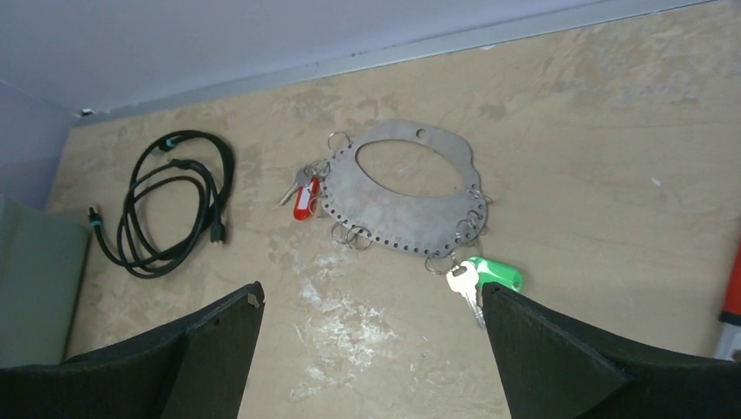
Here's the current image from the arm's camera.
Estimate how much forward motion is left before the fingertips draw even with the red-tagged key at 304,202. Answer in a sentence.
Answer:
In the gripper's forward direction, the gap from the tips to the red-tagged key at 304,202 measures 19.2cm.
how much left or right till im lined up with the silver key at 461,283
Answer in a sentence.
Answer:
The sideways correction needed to align the end effector with the silver key at 461,283 is 7.0cm right.
If we only count the gripper's forward direction, how far is the silver key at 461,283 from the fingertips? Answer in a sentence.
Answer:
The forward distance from the fingertips along the approach axis to the silver key at 461,283 is 8.7cm.
Tell me the along-axis distance from the gripper's tips to the green tag at 497,272. Answer in a sentence.
Answer:
Measured along the approach axis, the fingertips are short of the green tag at 497,272 by 8.3cm.
gripper to the green tag at 497,272: go left or go right? Answer in a sentence.
Answer:
To reach the green tag at 497,272, the hand has to go right.
Does the end effector have to travel left to line up with the red-tagged key at 304,202? Yes or no?
Answer:
Yes.
